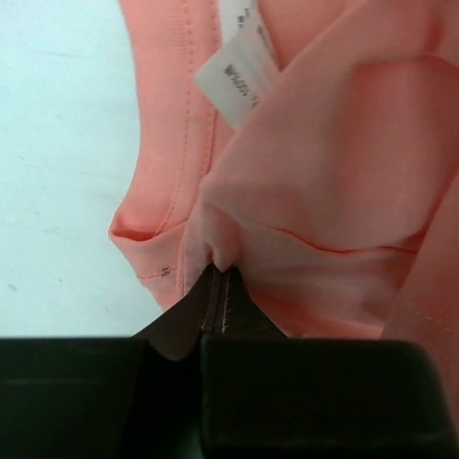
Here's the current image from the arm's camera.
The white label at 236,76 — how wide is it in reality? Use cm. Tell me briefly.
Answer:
Probably around 2.4cm.
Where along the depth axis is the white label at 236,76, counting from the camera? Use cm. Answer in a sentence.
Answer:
I'd say 10.8cm.
